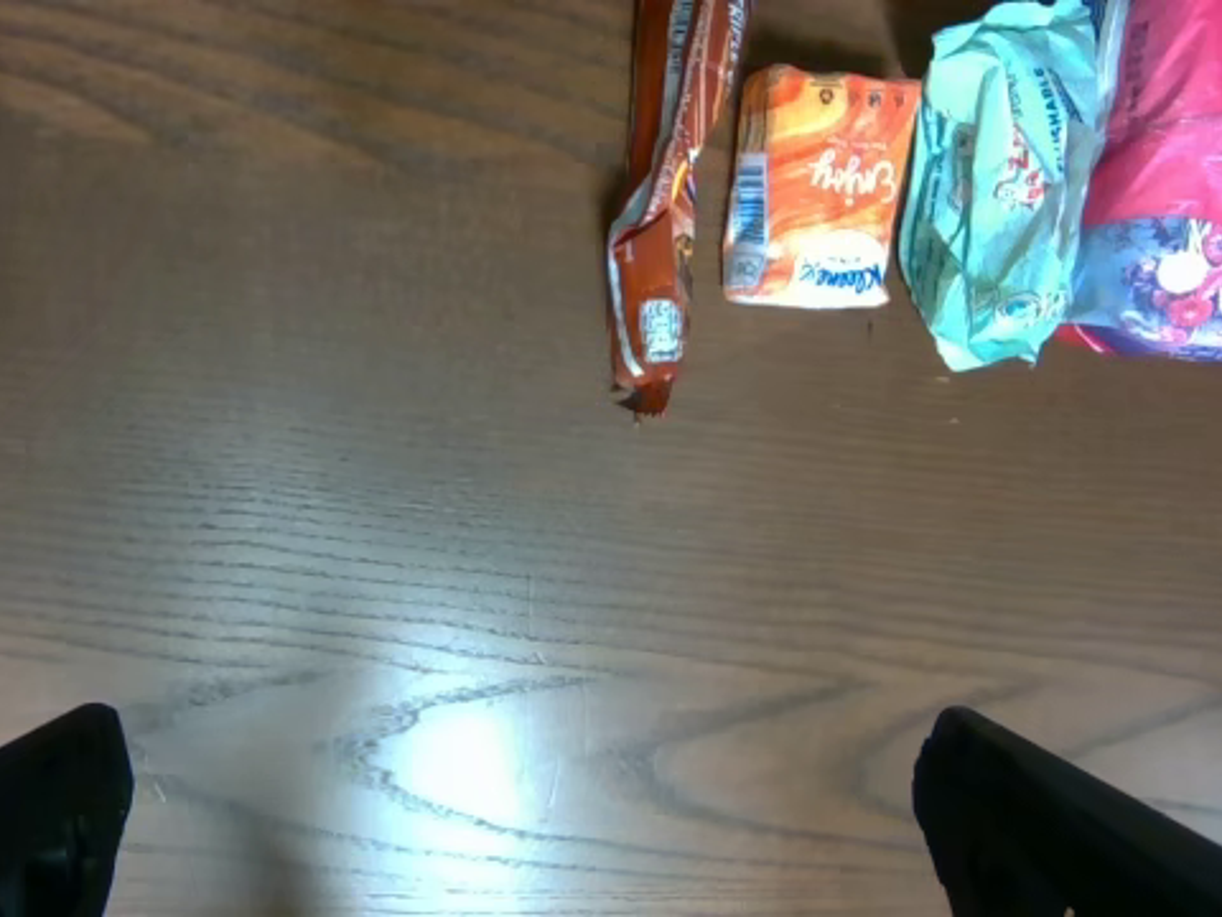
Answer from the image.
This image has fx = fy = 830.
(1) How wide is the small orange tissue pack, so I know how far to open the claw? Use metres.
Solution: Approx. 0.053 meters.
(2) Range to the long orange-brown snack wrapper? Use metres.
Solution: Approx. 0.254 meters.
